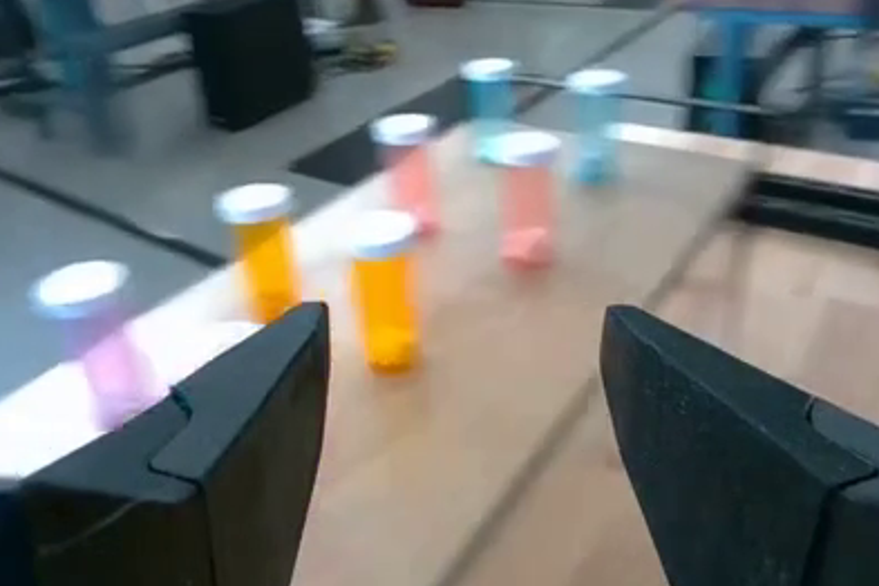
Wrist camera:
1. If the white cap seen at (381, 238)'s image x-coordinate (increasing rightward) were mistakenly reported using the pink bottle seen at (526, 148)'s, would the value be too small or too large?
too large
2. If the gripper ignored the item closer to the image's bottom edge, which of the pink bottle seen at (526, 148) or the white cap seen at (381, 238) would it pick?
the pink bottle
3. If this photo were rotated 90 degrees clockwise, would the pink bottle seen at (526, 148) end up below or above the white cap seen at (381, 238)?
below
